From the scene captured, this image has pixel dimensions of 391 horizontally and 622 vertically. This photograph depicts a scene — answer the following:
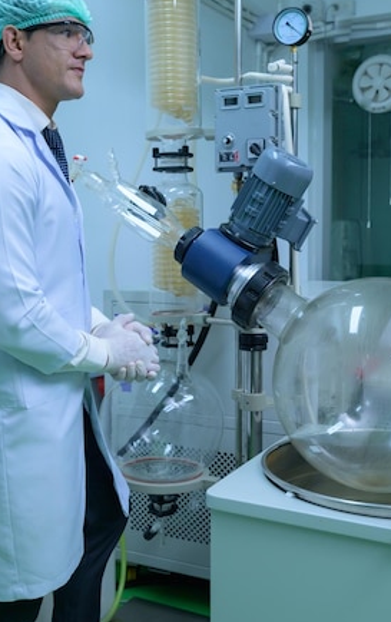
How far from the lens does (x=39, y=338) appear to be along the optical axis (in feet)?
4.18

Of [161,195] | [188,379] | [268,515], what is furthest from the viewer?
[188,379]

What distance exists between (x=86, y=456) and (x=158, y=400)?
49 centimetres

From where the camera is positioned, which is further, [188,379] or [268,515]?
[188,379]

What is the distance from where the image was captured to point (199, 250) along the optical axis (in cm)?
130

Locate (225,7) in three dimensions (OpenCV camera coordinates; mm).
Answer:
(153, -1539, 3540)

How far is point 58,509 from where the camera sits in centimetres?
137

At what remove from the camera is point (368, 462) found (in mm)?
1123

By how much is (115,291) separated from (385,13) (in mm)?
2595

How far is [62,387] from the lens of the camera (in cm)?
139

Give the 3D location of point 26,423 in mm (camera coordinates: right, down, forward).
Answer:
(-318, 211, 1323)

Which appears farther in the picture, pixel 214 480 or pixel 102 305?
pixel 102 305

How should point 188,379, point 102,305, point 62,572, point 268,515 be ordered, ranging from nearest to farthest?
point 268,515 < point 62,572 < point 188,379 < point 102,305

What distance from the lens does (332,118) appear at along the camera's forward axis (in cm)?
419

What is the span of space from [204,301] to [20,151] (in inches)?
34.0

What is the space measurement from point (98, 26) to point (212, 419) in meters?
1.57

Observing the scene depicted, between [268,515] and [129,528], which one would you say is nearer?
[268,515]

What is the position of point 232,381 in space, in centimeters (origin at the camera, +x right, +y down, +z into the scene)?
(11, 21, 210)

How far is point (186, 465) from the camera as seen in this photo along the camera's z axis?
199cm

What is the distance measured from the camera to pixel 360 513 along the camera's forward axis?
3.34 ft

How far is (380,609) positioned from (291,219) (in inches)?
26.9

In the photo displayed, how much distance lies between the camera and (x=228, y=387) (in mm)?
2111

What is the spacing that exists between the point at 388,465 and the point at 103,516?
0.83 m
